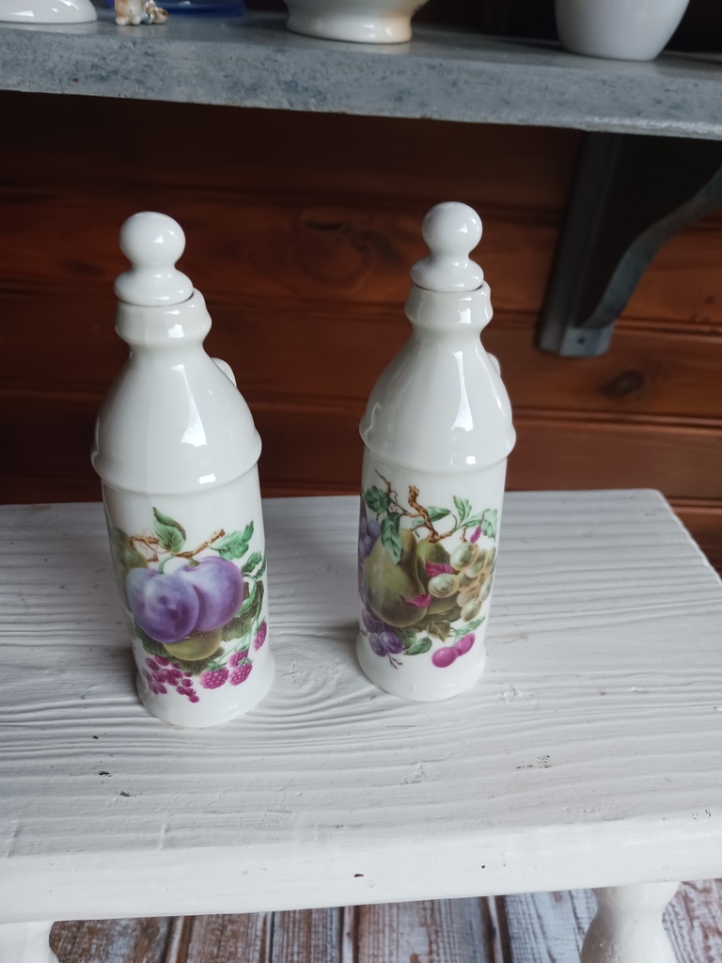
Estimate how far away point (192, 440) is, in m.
0.31
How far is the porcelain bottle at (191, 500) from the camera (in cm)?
34.4
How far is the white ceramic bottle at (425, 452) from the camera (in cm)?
36.2
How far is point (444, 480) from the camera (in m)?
0.33
